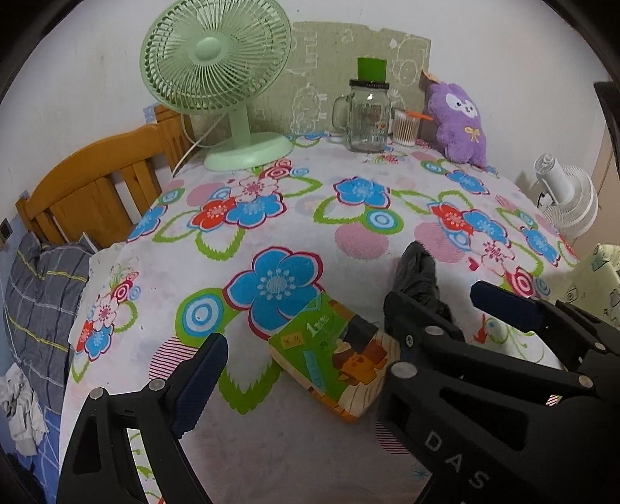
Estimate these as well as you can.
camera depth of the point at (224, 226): 25.4 cm.
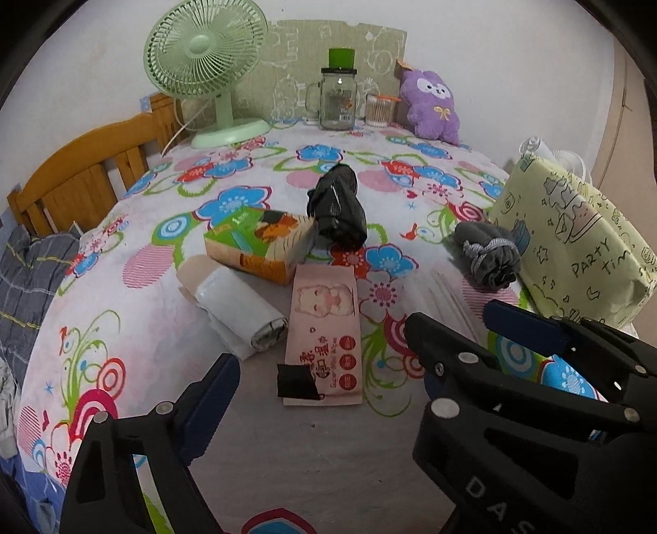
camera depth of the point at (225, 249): 16.4 cm.
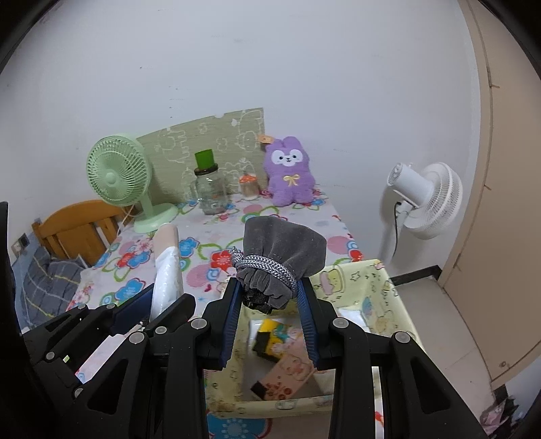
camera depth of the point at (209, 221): 58.0 cm.
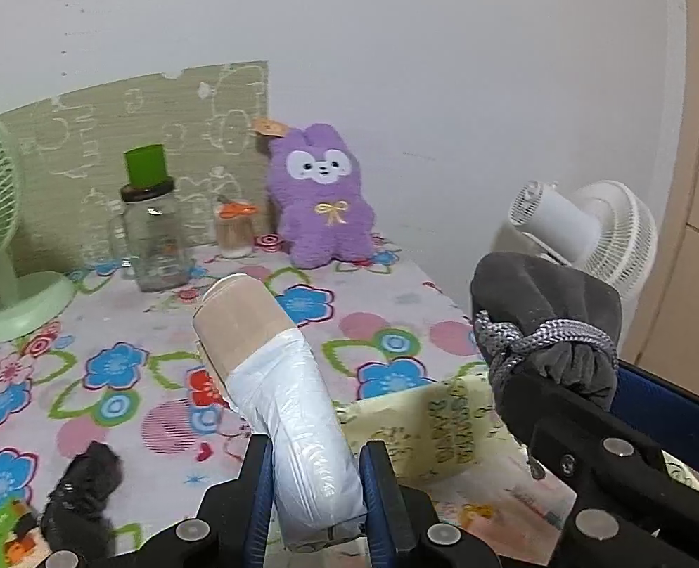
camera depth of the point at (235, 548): 6.7 cm.
